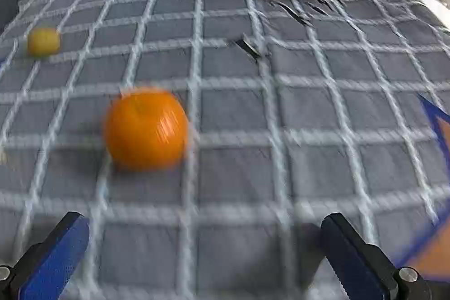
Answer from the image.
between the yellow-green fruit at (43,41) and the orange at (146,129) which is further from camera The yellow-green fruit
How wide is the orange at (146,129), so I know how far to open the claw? 3.8 cm
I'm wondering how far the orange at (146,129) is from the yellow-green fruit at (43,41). 13.7 cm
